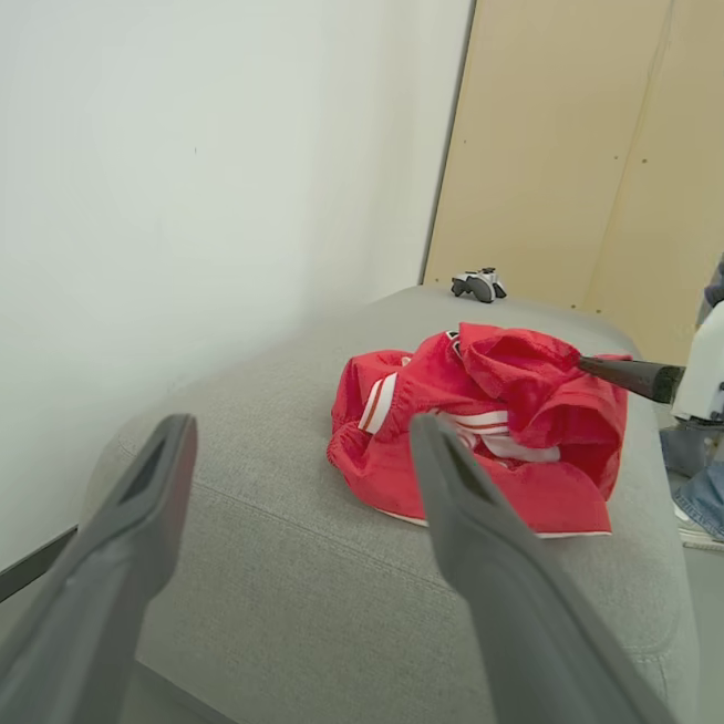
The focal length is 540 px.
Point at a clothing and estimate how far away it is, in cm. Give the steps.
Location: (488, 375)
Edge pixels: (333, 411), (622, 441)
Apparent size = √((622 - 333)² + (441 - 411)²) = 291 px
Real size ≈ 25.5 cm
Distance = focal length × real size / apparent size = 540 × 25.5 / 291 = 47.3 cm
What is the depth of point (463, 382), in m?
0.466
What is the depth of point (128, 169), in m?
0.790
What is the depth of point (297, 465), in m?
0.518
